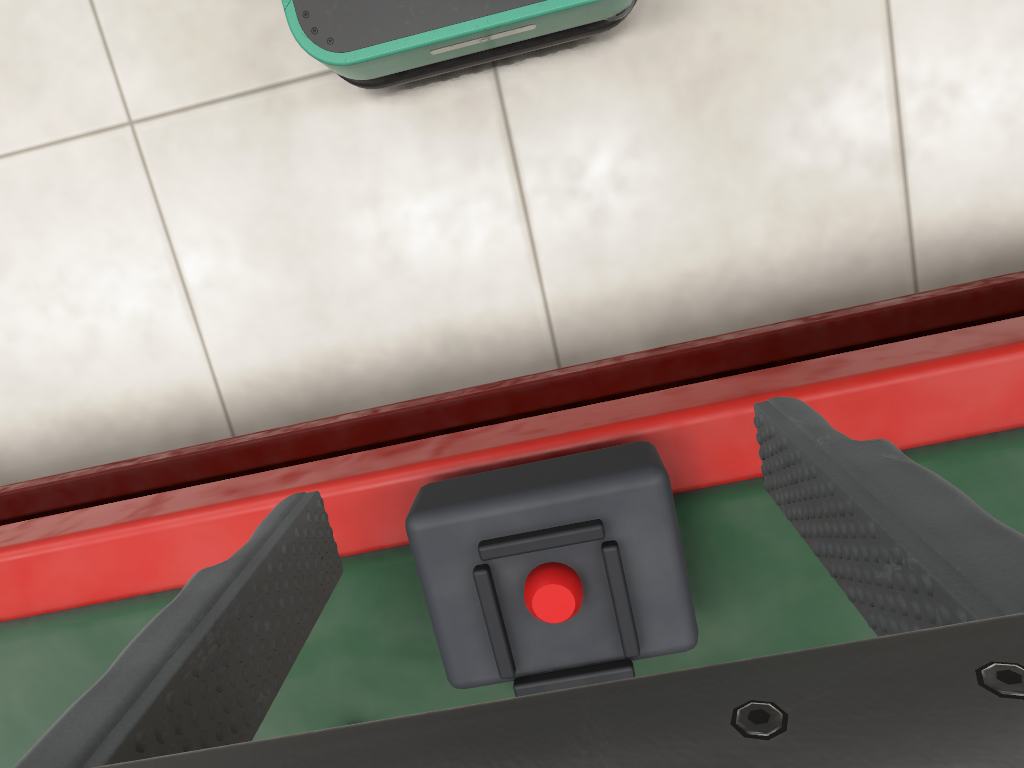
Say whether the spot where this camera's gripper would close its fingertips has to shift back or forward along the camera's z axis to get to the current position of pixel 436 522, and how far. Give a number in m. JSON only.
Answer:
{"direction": "forward", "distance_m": 0.159}

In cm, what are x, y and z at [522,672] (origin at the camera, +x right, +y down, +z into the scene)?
(0.5, 14.4, 35.9)

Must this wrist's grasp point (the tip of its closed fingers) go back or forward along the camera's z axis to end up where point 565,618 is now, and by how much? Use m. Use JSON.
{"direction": "forward", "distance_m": 0.152}

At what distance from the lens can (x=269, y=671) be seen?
142 millimetres

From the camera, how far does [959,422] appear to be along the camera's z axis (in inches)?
14.97

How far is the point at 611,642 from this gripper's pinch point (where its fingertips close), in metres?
0.201

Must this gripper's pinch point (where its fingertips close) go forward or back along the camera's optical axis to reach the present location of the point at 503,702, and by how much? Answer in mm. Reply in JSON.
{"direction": "back", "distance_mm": 112}

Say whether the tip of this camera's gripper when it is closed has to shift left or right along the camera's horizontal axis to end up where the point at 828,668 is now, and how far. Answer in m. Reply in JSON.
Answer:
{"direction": "right", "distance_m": 0.022}

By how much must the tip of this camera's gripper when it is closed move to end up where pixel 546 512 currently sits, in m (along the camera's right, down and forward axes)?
(0.009, 0.033, 0.155)

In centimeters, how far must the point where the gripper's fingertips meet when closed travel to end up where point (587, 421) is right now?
22.9

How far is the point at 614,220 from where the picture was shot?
1.179 m

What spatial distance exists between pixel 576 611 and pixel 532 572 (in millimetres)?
27

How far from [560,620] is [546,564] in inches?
1.03

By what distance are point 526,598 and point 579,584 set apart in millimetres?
26

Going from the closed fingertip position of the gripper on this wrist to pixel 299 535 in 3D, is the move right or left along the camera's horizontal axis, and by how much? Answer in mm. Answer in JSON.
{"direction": "left", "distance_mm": 56}

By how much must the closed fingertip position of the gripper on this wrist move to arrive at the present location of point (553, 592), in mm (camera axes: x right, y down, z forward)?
(12, 69, 149)

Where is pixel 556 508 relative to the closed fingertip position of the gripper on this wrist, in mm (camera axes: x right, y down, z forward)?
(14, 31, 154)

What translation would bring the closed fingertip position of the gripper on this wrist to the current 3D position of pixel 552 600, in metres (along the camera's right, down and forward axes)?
(0.012, 0.073, 0.150)

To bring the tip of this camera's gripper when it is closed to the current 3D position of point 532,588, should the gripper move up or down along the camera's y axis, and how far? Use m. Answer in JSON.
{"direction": "down", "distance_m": 0.068}

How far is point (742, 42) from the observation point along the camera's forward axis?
1.108 meters
